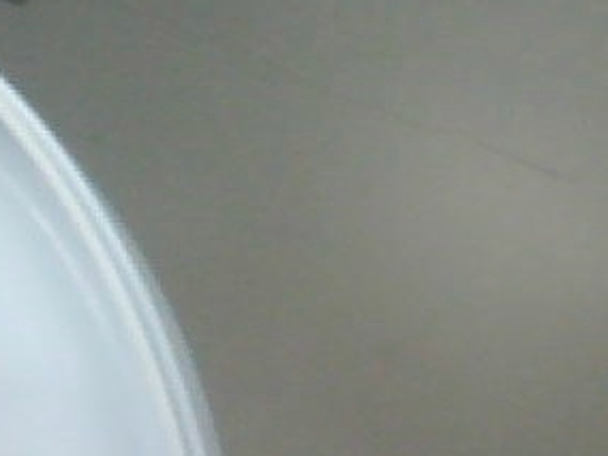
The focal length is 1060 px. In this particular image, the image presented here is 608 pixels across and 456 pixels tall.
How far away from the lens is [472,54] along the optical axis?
156.9 centimetres

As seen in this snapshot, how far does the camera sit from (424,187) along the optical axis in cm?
146.6

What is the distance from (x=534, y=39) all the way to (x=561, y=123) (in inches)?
5.86

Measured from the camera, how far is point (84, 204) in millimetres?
124

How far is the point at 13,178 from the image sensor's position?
0.149 meters

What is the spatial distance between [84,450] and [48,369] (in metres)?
0.014

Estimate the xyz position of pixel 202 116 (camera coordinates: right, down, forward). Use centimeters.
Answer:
(-14.5, -15.9, 151.1)

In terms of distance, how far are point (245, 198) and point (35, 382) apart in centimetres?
126.6

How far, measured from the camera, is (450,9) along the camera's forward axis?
5.229 feet

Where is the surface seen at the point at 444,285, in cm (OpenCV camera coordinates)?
(17.0, 7.1, 130.9)

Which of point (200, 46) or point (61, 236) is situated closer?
point (61, 236)

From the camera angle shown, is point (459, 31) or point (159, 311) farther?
point (459, 31)

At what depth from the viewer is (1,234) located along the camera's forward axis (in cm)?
16.0

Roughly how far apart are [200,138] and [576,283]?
1.763 ft

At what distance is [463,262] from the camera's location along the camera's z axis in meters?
1.346

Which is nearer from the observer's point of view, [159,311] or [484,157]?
[159,311]

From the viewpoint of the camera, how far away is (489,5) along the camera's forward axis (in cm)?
158.6

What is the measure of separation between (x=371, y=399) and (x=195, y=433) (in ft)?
3.674

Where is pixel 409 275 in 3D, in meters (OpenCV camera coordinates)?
(0.131, 0.059, 1.332)

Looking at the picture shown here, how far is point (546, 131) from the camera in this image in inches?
57.94

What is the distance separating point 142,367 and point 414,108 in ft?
4.762
